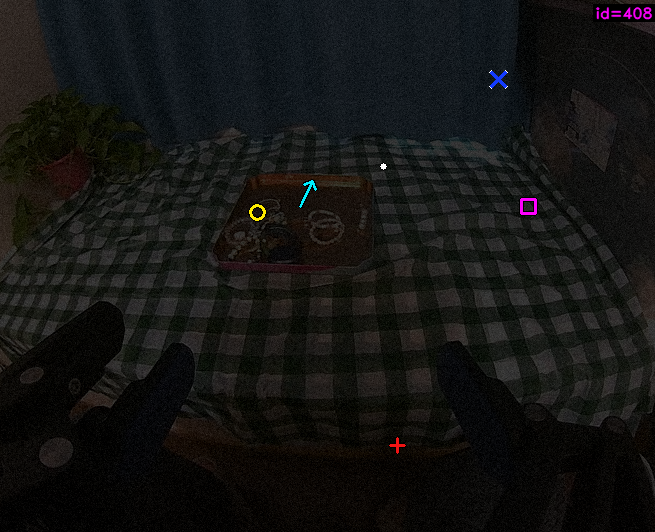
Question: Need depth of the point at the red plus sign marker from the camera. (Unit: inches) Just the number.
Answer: 16.1

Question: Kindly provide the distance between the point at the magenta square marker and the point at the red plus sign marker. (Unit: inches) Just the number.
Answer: 20.1

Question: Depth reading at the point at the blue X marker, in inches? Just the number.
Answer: 22.5

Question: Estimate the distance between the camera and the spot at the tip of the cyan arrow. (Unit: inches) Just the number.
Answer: 25.4

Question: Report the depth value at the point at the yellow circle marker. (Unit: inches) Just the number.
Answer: 23.3

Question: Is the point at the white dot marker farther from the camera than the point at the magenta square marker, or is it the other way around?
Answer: point at the white dot marker

